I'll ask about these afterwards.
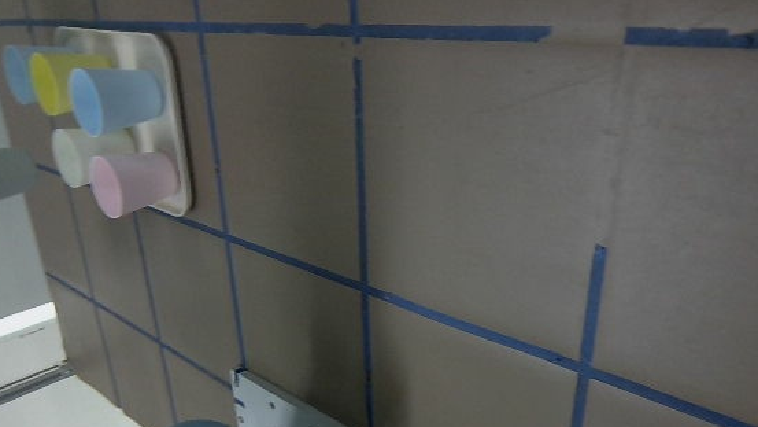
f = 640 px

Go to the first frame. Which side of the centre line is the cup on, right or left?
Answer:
left
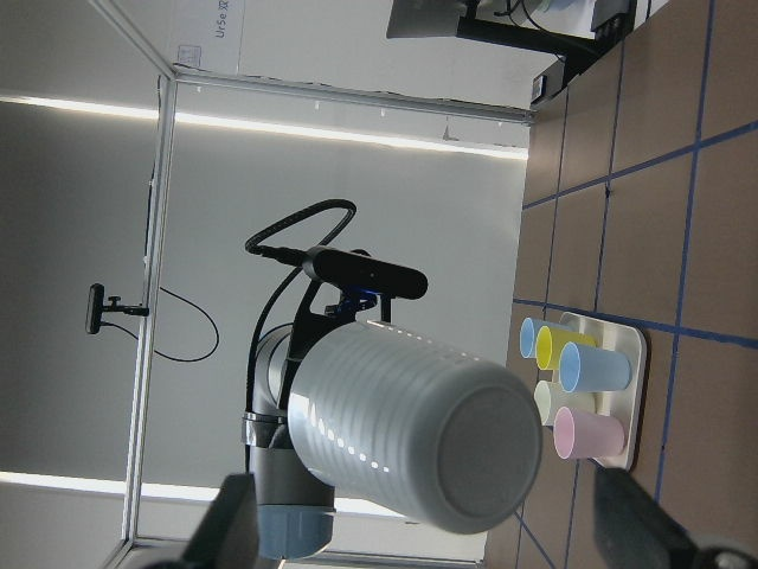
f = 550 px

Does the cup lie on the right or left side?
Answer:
right
